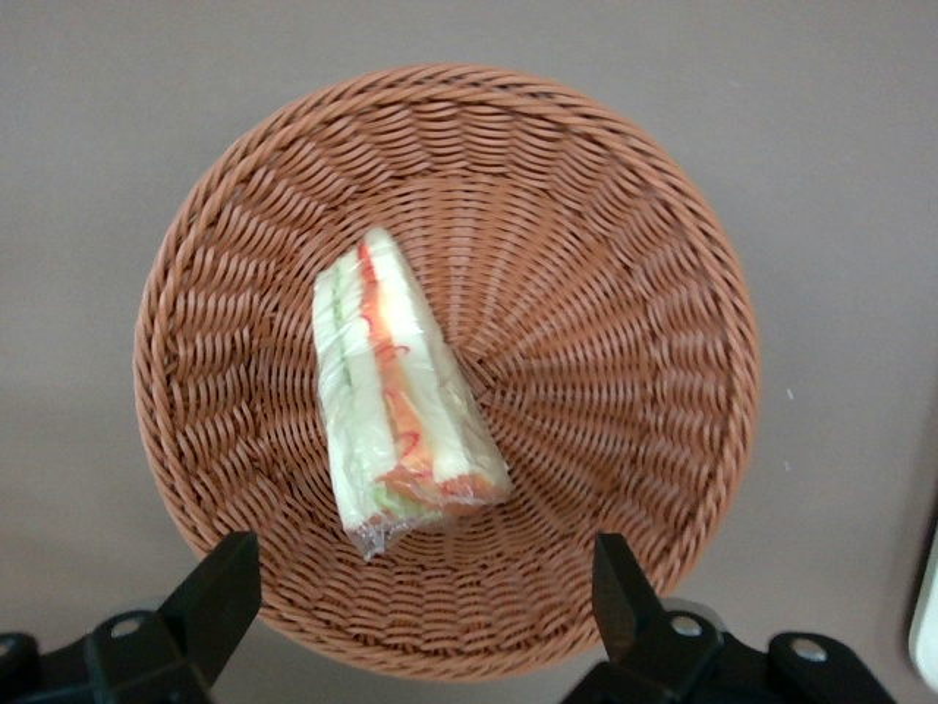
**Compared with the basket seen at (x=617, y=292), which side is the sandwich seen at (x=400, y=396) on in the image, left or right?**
left

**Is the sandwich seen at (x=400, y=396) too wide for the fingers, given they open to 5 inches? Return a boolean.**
false

